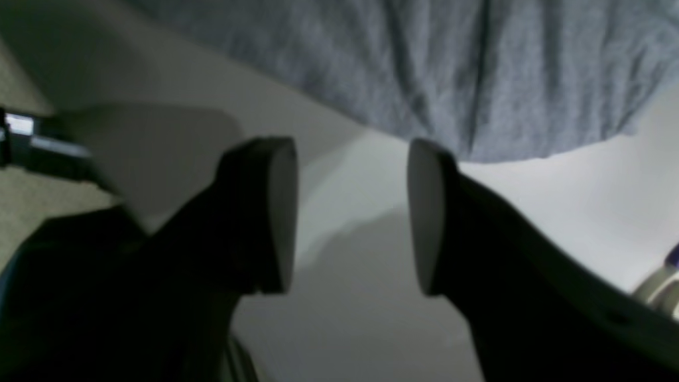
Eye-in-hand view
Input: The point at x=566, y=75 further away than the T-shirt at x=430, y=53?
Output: yes
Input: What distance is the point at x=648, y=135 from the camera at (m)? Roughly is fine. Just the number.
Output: 0.31
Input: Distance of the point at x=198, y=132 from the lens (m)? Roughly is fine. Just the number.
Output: 0.13
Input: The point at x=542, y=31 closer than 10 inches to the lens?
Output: yes
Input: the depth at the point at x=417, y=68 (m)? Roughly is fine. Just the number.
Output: 0.16
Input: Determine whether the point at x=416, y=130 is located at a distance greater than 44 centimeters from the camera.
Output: no
